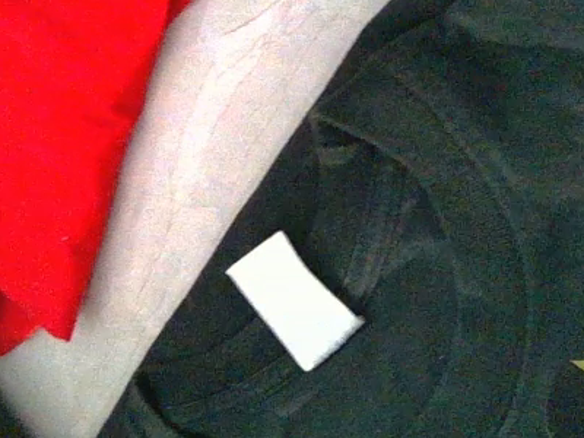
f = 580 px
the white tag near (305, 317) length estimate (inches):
2
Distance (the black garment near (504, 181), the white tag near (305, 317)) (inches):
3
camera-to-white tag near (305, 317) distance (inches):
8
